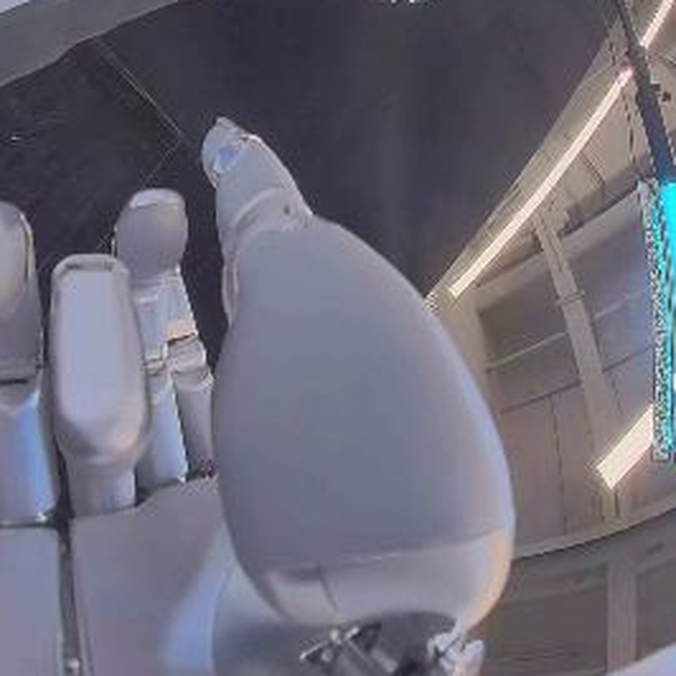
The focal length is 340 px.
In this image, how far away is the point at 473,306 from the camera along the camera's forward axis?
3158 mm

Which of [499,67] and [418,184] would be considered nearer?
[499,67]

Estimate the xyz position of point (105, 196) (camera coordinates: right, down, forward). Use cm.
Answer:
(-53.7, -25.8, 64.2)

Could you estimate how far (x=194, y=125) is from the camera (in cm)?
79.2

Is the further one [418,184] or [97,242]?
[418,184]

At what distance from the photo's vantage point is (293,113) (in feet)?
2.66

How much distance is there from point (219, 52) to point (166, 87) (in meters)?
0.17

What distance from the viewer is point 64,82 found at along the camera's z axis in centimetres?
52.6

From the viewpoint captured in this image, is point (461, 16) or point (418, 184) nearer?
point (461, 16)

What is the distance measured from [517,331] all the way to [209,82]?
9.676 ft

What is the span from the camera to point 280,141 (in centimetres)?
84.9

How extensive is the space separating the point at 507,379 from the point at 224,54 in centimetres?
297.1

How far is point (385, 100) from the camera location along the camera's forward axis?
825 mm

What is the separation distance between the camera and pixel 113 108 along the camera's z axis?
0.65 metres

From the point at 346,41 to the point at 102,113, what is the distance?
635mm

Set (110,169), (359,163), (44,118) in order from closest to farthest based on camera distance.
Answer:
(44,118) < (110,169) < (359,163)

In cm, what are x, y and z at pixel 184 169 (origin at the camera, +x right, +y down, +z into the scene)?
(-41.9, -37.5, 83.2)

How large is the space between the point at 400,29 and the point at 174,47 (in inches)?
22.46

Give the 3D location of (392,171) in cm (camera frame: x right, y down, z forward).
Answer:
(17.2, -38.1, 96.4)

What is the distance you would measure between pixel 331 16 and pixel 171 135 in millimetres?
495

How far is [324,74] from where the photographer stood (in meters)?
0.76

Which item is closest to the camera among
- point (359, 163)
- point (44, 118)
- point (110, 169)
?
point (44, 118)

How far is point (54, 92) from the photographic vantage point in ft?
1.66
